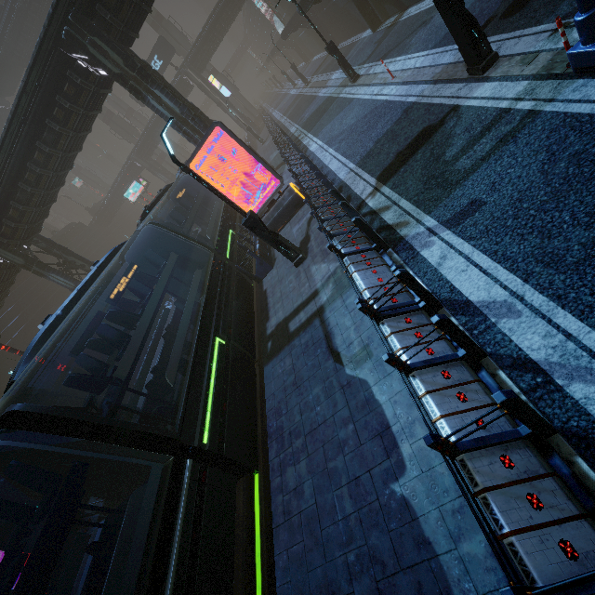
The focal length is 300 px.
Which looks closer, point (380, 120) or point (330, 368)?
point (330, 368)

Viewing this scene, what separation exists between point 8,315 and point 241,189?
2628cm

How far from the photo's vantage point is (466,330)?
4820mm

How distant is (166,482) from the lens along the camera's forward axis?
16.6ft

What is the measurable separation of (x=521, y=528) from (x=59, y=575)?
16170mm

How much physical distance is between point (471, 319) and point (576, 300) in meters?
1.29

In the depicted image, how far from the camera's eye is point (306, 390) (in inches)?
275

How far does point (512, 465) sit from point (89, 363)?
8.78 meters

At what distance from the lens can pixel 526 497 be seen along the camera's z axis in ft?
9.52

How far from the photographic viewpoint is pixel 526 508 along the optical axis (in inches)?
112

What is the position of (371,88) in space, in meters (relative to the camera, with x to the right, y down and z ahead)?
(3.74, -10.56, 15.05)

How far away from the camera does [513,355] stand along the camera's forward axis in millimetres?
4125

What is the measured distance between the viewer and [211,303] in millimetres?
9742

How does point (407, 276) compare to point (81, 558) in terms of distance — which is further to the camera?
point (81, 558)

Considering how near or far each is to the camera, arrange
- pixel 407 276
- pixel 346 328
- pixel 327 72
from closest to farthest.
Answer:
pixel 407 276
pixel 346 328
pixel 327 72

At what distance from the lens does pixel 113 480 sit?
20.4 ft

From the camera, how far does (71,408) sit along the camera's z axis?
6430 mm

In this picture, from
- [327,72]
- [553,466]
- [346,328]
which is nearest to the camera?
[553,466]

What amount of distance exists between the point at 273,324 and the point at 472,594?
756cm

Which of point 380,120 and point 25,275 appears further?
point 25,275

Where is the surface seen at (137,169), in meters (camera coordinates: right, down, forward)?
(-23.38, -18.64, 43.38)

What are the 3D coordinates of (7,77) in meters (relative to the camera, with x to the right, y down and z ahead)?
(-39.36, -29.89, 40.44)

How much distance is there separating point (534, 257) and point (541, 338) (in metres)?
1.40
